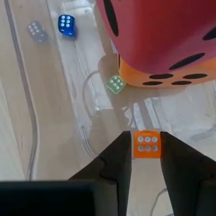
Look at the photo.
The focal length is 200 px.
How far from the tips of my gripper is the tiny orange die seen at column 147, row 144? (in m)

0.011 m

